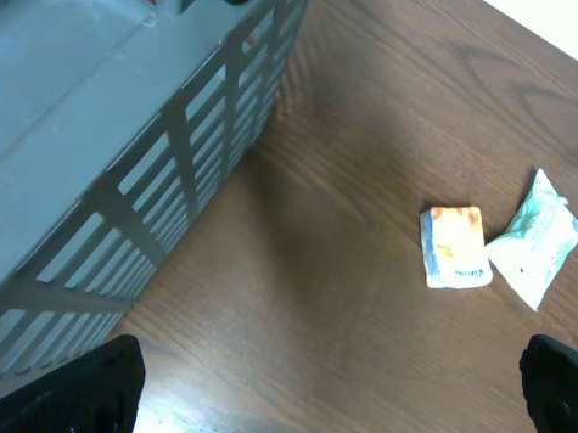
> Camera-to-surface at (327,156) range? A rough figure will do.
392 mm
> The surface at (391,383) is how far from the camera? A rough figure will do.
336 mm
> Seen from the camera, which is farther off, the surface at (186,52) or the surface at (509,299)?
the surface at (509,299)
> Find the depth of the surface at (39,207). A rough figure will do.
89 mm
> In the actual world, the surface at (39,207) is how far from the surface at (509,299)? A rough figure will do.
398 mm
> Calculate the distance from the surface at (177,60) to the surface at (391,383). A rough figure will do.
324 mm
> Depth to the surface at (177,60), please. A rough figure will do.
93 mm
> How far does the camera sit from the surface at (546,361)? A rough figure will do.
78 mm
